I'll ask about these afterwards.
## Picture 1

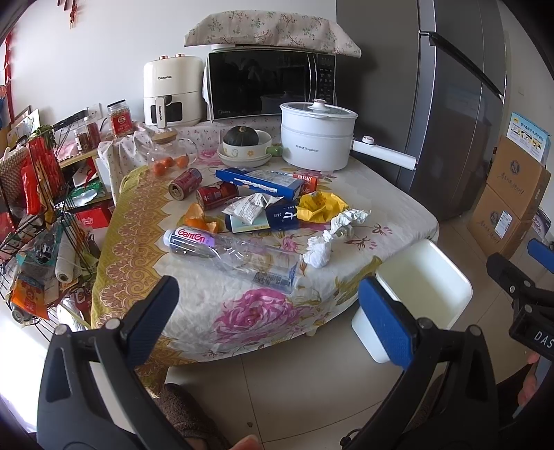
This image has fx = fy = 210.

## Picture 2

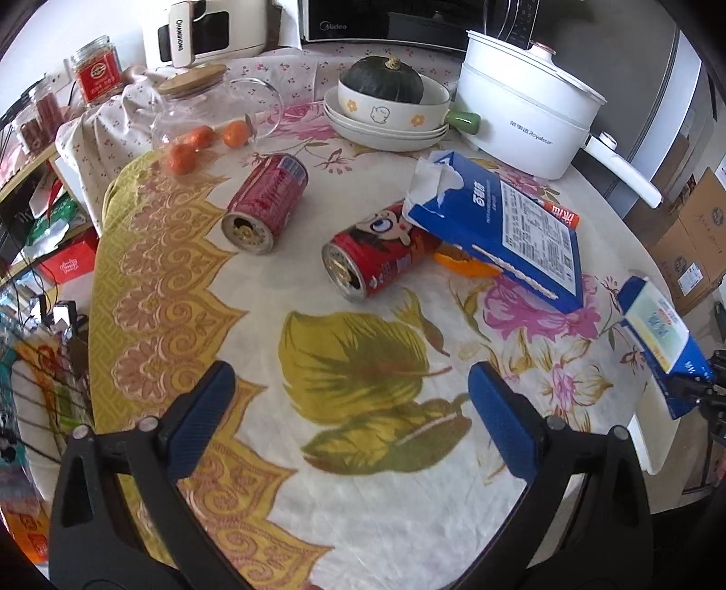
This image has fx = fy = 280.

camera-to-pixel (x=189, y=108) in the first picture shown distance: 684 millimetres
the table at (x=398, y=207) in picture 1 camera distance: 466 millimetres
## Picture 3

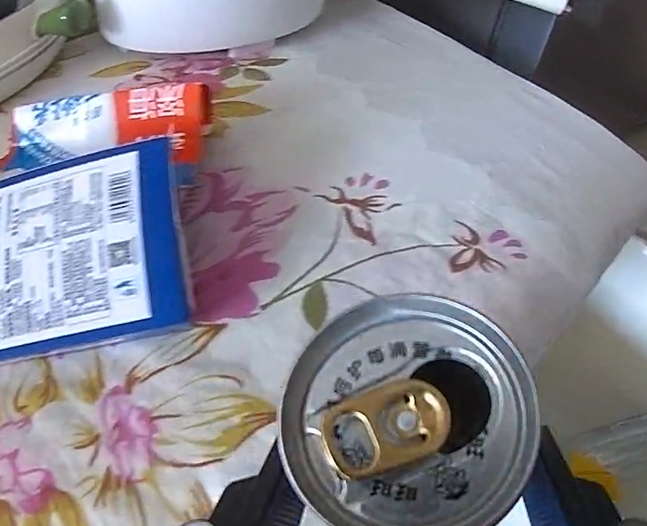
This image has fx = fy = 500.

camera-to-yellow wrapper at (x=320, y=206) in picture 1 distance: 397 millimetres
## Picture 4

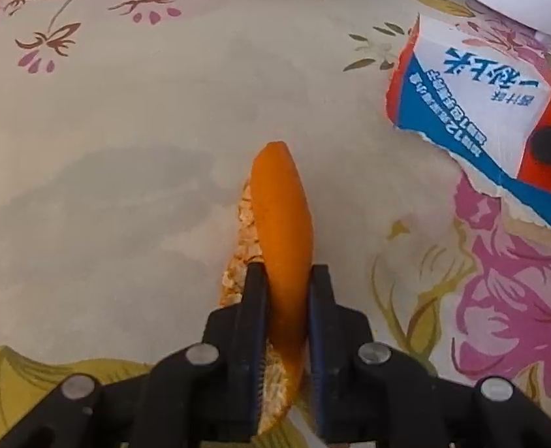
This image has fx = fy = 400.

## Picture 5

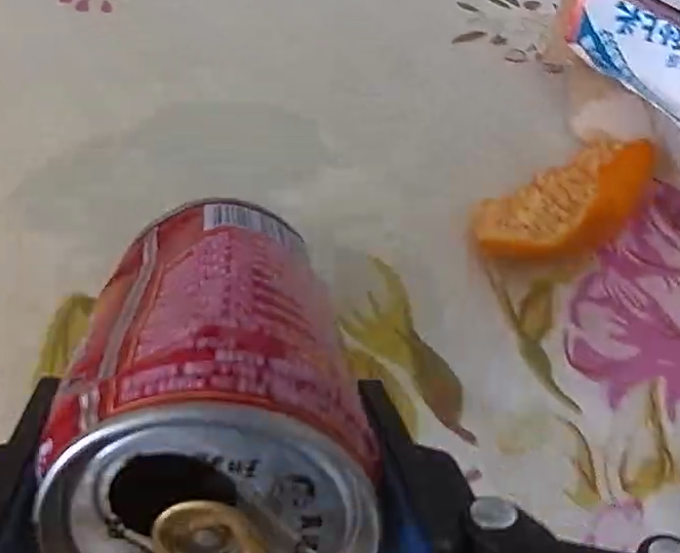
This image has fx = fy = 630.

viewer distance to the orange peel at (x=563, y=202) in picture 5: 206 millimetres
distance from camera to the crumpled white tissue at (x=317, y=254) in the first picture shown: 323 millimetres
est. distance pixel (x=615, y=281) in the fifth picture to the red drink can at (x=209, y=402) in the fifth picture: 186 millimetres
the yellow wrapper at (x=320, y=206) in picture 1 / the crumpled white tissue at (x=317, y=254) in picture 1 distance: 111 millimetres
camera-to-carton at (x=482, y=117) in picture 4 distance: 159 millimetres
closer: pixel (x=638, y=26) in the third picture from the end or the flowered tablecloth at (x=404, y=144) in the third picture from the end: the flowered tablecloth at (x=404, y=144) in the third picture from the end
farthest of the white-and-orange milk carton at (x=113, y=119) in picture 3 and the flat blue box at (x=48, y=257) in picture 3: the white-and-orange milk carton
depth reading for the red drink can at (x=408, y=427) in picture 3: 80 millimetres
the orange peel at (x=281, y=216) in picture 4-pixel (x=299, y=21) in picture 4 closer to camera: the orange peel at (x=281, y=216) in picture 4
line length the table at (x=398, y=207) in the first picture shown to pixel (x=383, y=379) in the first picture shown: 474 millimetres
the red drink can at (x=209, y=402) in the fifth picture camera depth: 77 millimetres
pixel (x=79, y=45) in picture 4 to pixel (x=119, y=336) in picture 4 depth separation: 59 millimetres
